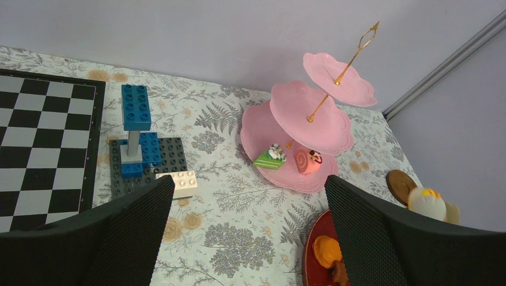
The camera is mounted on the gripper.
Projected onto the approach axis, the distance from the fingertips to the green cake slice at (x=270, y=157) comes to twenty-four centimetres.
The horizontal offset in the image from the tool tip to the pink roll at (x=307, y=161) is twelve centimetres to the right.
The forward distance from the fingertips along the gripper's axis to the pink roll at (x=307, y=161) is twenty-six centimetres.
With the gripper as reference, the green cake slice at (x=270, y=157) sits to the right.
